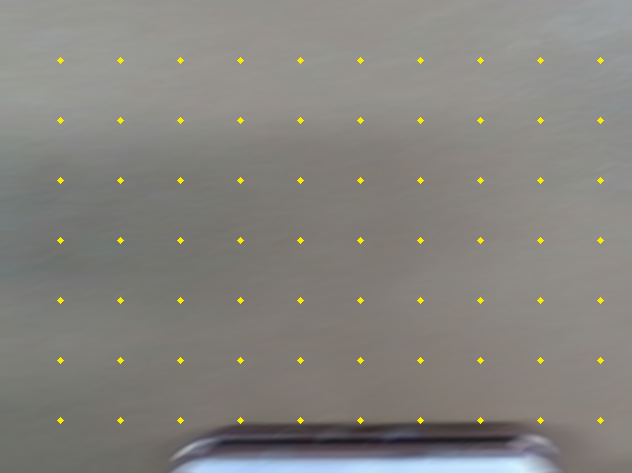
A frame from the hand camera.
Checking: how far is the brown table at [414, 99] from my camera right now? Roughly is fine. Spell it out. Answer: seventeen centimetres
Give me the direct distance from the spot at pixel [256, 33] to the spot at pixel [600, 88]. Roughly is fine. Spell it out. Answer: six centimetres
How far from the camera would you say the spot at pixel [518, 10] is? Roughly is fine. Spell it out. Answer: sixteen centimetres
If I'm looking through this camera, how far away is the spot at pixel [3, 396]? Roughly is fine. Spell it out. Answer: eighteen centimetres
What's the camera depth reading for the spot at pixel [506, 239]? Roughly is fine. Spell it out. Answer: seventeen centimetres
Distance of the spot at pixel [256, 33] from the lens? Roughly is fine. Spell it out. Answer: seventeen centimetres
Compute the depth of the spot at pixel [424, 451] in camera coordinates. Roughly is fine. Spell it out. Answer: sixteen centimetres
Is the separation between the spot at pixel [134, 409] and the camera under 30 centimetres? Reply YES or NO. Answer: YES
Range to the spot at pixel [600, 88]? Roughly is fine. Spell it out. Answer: sixteen centimetres
